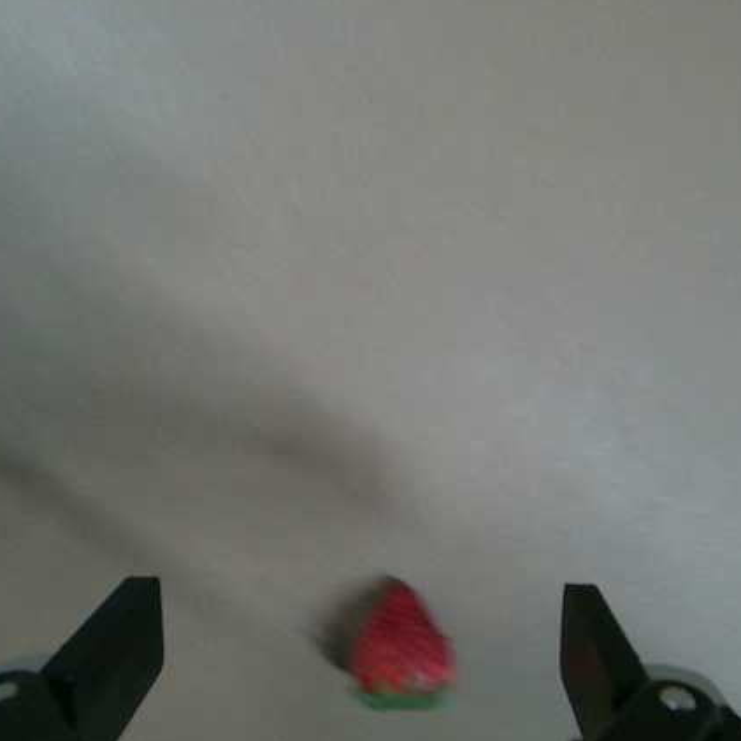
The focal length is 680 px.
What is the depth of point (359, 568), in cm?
22.0
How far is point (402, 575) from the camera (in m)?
0.223
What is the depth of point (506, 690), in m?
0.232
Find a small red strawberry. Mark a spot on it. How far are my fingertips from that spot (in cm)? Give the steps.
Where the fingertips would meet: at (363, 621), depth ≈ 16.4 cm
Small red strawberry: at (402, 664), depth ≈ 19.6 cm
Ahead = object depth - fingertip depth = 19.6 - 16.4 = 3.2 cm
Right of the fingertips ≈ 0.9 cm
Down from the fingertips ≈ 2.5 cm
Straight-line distance = √(ahead² + right² + down²) = √(3.2² + 0.9² + 2.5²) = 4.2 cm
